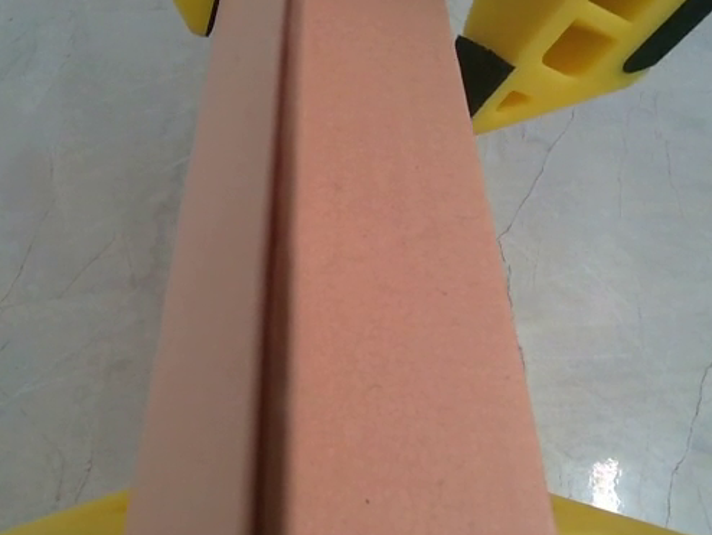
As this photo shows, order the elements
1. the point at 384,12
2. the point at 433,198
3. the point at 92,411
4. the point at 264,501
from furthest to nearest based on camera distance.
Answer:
the point at 92,411 → the point at 384,12 → the point at 433,198 → the point at 264,501

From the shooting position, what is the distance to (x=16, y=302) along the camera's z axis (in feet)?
0.551

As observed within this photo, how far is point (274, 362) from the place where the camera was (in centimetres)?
5.7

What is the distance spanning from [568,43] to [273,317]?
87 mm

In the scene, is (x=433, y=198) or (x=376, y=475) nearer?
(x=376, y=475)

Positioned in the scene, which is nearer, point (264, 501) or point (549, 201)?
point (264, 501)

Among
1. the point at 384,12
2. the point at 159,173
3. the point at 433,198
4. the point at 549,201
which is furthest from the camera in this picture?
the point at 549,201

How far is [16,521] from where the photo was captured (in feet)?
0.443

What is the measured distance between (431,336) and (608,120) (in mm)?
239

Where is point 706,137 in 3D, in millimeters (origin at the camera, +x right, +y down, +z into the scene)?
(160, -59, 268)

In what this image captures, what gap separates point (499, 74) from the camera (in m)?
0.112

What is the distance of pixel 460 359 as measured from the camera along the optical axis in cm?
6.2

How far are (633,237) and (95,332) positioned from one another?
0.198m

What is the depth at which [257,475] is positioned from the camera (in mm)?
51

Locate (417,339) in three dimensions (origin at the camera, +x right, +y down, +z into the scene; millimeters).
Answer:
(7, 8, 61)

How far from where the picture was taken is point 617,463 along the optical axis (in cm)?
17.1

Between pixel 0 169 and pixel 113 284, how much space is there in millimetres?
66

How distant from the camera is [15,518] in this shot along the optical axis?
135mm

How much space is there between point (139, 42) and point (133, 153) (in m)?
0.066

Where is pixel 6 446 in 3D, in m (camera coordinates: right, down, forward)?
(-0.094, 0.048, 0.144)

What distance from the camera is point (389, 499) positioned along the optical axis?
0.051 metres

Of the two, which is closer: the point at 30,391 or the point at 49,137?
the point at 30,391
